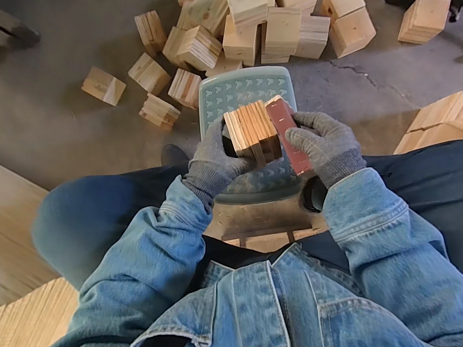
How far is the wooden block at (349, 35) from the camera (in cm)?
73.9
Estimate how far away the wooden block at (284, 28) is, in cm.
68.7
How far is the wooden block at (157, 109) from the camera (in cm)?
81.9
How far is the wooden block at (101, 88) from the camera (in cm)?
84.8
